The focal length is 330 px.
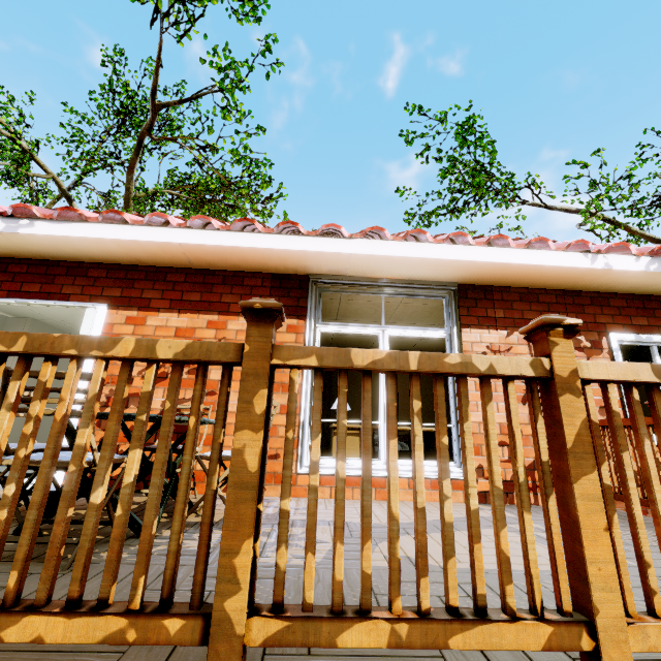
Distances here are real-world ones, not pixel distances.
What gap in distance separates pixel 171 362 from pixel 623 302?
5751 mm

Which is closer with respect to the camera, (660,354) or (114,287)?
(114,287)

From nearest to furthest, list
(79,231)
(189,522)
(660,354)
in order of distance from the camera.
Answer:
(189,522) < (79,231) < (660,354)

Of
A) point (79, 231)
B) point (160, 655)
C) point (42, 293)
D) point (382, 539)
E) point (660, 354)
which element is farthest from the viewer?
point (660, 354)

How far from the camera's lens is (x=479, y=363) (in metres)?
1.13

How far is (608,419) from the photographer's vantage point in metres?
1.14

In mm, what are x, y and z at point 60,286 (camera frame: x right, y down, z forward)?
(-3438, -559, 4207)

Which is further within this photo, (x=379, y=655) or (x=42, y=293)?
(x=42, y=293)

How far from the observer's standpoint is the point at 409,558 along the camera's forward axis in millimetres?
1928

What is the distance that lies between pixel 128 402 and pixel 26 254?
2.37 metres

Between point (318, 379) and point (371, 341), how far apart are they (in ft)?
22.0

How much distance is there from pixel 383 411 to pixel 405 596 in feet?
8.38

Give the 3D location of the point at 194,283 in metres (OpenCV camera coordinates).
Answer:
(-1.77, -0.61, 4.31)

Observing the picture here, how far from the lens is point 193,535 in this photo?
219cm

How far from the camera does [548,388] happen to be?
1.14 meters

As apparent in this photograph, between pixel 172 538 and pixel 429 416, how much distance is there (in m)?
8.42

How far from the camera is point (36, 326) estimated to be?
7.13 meters

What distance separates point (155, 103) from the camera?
10766 mm

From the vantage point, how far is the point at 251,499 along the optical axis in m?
0.96

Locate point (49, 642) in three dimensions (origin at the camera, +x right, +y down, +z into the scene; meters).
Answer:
(-0.72, 0.80, 0.85)

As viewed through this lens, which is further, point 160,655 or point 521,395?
point 521,395

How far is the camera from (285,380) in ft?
13.1

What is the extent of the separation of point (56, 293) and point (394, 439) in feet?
16.0
